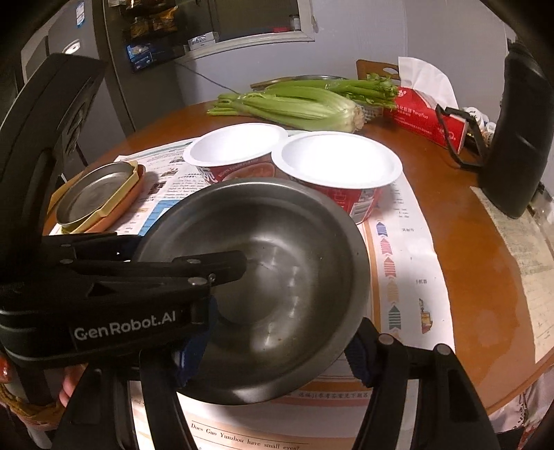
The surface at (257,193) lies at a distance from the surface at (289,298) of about 8 centimeters.
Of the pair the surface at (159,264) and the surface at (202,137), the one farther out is the surface at (202,137).
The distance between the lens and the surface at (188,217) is 15 centimeters.
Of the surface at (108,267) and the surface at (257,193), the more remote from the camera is the surface at (257,193).
